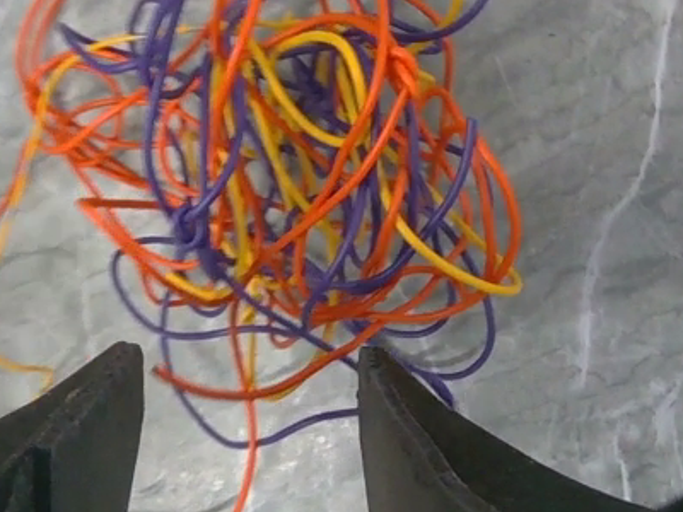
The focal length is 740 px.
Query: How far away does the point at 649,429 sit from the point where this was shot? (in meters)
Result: 0.199 m.
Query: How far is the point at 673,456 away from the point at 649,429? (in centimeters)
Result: 0.9 cm.
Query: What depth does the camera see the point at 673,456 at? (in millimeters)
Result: 200 mm.
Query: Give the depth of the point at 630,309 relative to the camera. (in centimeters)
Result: 19.5 cm.
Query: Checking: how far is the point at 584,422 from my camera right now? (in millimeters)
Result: 201 mm.
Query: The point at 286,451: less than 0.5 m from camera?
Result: Yes.
